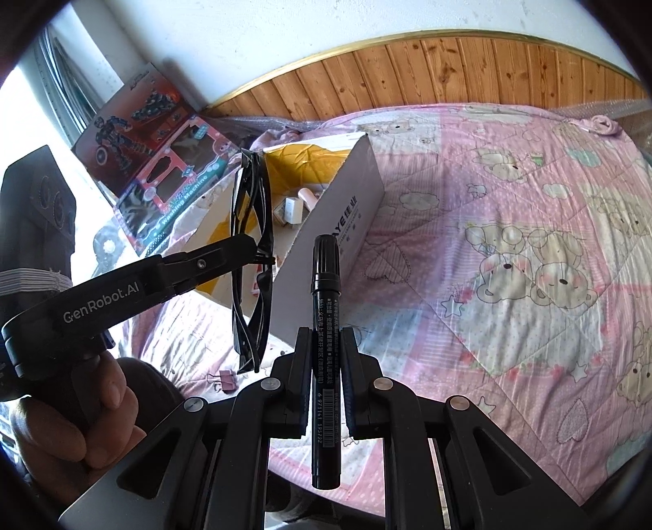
What distance is pixel (385, 112) from the camera at?
58.2 cm
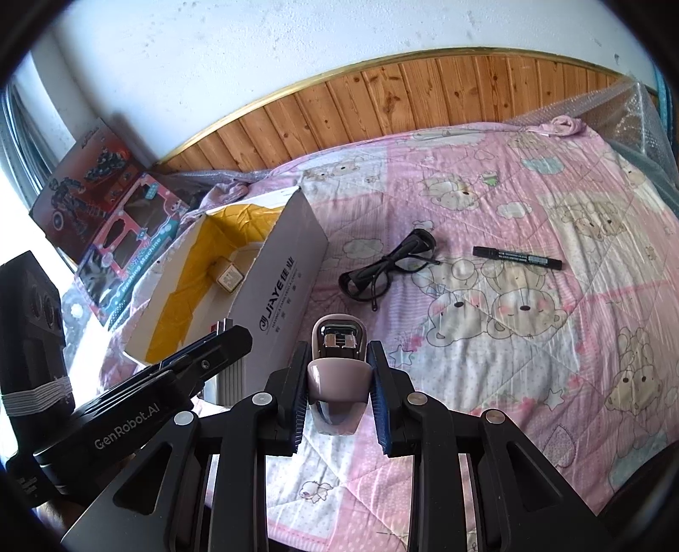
What distance is pixel (306, 209) from the camera at?
37.8 cm
